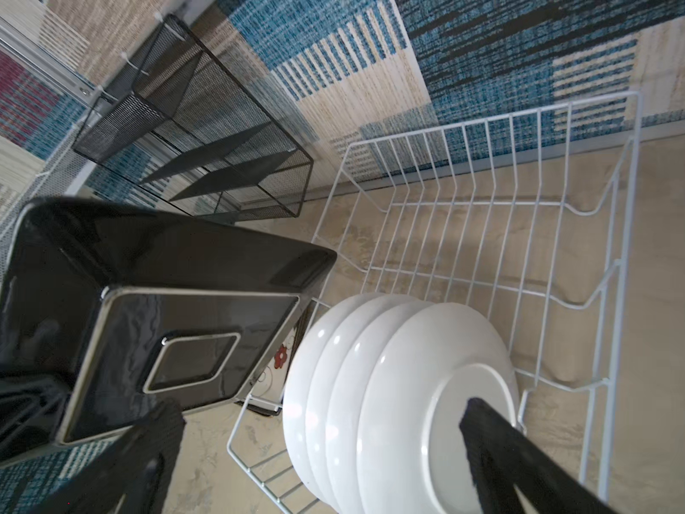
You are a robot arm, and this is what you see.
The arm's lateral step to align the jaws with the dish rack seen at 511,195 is 0.268 m right.
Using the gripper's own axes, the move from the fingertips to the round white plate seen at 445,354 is 0.096 m right, 0.076 m down and 0.102 m forward.
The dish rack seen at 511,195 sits 0.402 m from the camera.
